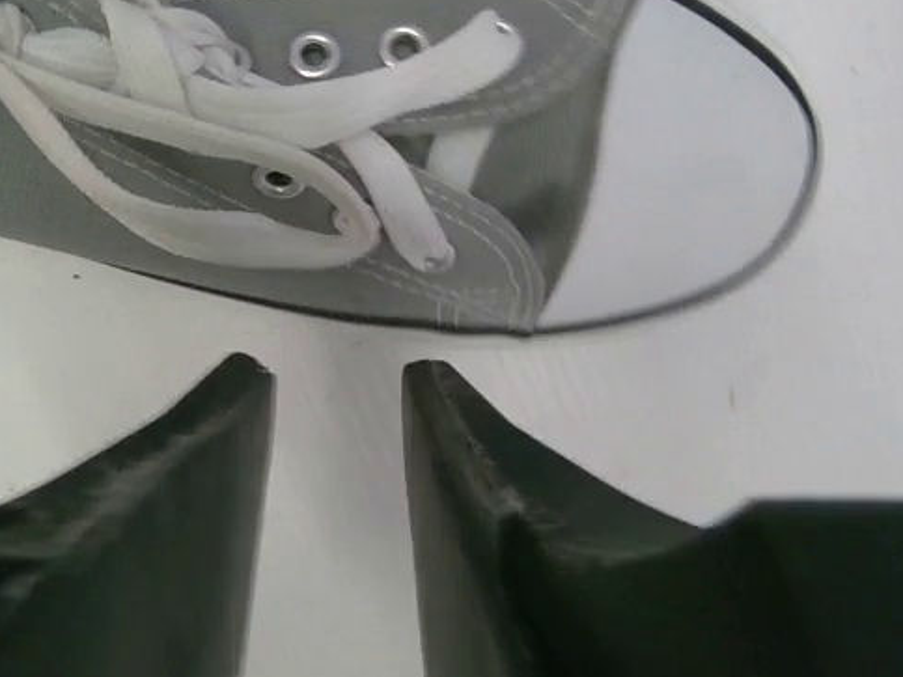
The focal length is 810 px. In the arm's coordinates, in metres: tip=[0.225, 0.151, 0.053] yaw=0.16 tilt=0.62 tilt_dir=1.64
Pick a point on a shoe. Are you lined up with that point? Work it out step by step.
Shoe: pixel (323, 112)
Going straight down, the gripper lands at: (326, 309)
Offset right in the image ≈ -0.003 m
Offset up in the image ≈ 0.047 m
Image right, in the arm's axes = (cos(yaw), sin(yaw)) = (cos(0.16), sin(0.16)) = (0.987, 0.159)
Image up, in the arm's axes = (-sin(yaw), cos(yaw)) = (-0.159, 0.987)
Move = offset right × image right + offset up × image up = -0.003 × (0.987, 0.159) + 0.047 × (-0.159, 0.987) = (-0.010, 0.046) m
Goal = tip + move = (0.225, 0.151) + (-0.010, 0.046) = (0.215, 0.197) m
Distance to move = √((-0.010)² + 0.046²) = 0.047 m
Lined up (within 0.02 m)? 0.047 ≥ 0.02, so no
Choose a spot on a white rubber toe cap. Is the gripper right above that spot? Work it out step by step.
White rubber toe cap: pixel (708, 137)
Going straight down, the gripper lands at: (326, 309)
Offset right in the image ≈ 0.091 m
Offset up in the image ≈ 0.038 m
Image right, in the arm's axes = (cos(yaw), sin(yaw)) = (cos(0.16), sin(0.16)) = (0.987, 0.159)
Image up, in the arm's axes = (-sin(yaw), cos(yaw)) = (-0.159, 0.987)
Move = offset right × image right + offset up × image up = 0.091 × (0.987, 0.159) + 0.038 × (-0.159, 0.987) = (0.084, 0.052) m
Goal = tip + move = (0.225, 0.151) + (0.084, 0.052) = (0.309, 0.203) m
Distance to move = √(0.084² + 0.052²) = 0.099 m
Lined up (within 0.02 m)? 0.099 ≥ 0.02, so no
